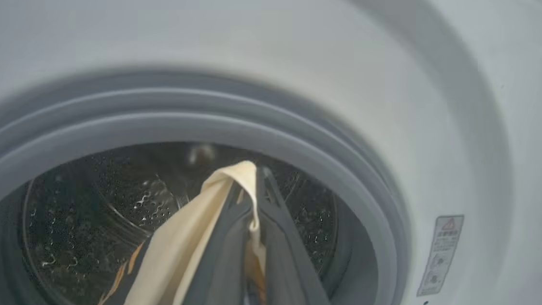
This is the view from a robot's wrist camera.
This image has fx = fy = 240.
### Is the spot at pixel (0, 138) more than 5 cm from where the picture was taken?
Yep

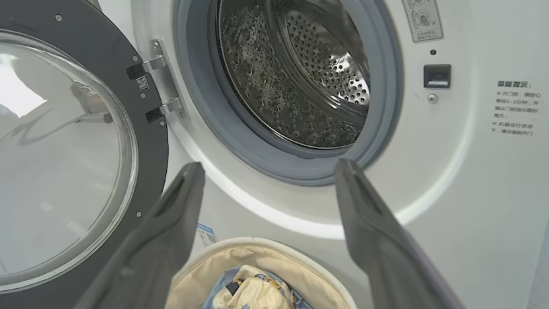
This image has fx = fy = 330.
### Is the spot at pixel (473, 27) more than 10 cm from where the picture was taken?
Yep

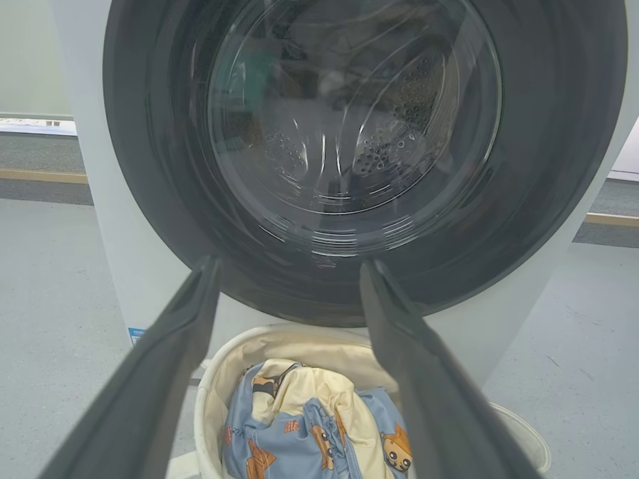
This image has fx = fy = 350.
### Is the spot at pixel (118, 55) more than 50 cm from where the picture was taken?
Nope

